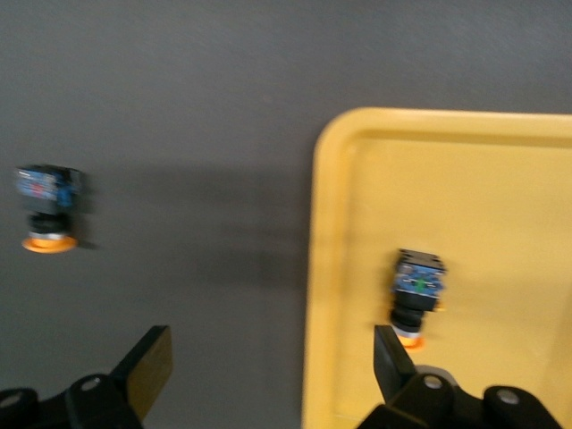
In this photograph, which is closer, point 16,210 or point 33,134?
point 33,134

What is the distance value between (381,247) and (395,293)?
0.04m

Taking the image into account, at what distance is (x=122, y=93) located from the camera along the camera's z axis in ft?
0.97

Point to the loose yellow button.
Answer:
(48, 210)

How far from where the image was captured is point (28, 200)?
31.1 centimetres

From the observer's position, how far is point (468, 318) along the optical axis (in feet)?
0.99

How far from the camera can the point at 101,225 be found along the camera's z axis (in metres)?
0.34

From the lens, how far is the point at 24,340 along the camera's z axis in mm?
406

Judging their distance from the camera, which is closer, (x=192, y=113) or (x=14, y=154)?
(x=192, y=113)

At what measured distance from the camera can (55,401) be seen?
0.10 m

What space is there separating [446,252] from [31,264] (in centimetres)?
41.9

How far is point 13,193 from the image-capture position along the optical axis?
0.35 metres

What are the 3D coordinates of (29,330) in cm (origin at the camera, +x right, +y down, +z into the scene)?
(-30.3, 13.4, 40.1)

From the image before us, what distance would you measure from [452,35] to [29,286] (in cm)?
47.3

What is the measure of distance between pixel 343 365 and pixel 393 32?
29.4 centimetres

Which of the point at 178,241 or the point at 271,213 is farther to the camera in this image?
the point at 178,241

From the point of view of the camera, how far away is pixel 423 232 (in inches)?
11.21

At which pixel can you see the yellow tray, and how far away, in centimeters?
(483, 179), 26.4 centimeters

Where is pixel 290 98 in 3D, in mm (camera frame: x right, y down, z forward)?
(2, -92, 273)
